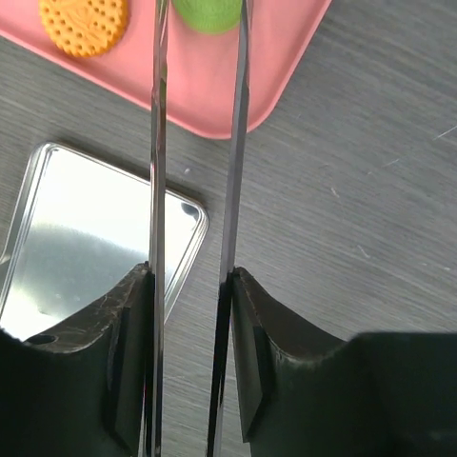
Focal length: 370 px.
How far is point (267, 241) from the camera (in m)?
0.252
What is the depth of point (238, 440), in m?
0.317
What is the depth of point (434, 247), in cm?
24.8
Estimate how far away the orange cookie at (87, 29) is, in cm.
19.9
